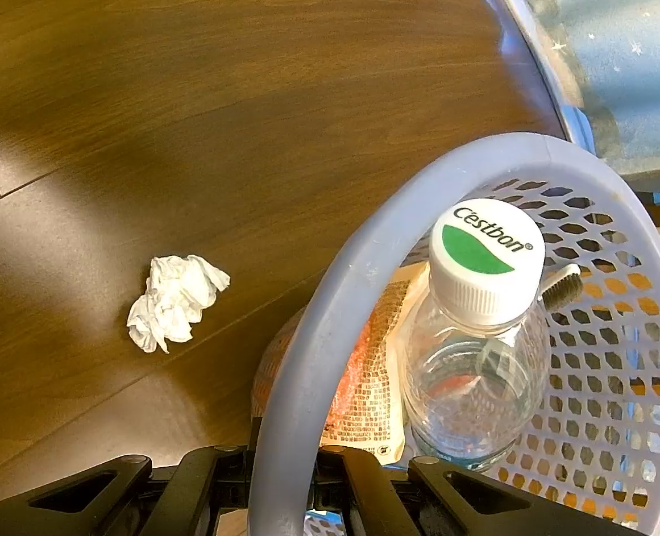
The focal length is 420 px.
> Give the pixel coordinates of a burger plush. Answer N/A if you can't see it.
N/A
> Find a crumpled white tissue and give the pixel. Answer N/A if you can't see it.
175,301
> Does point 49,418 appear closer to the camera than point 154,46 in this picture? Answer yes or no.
yes
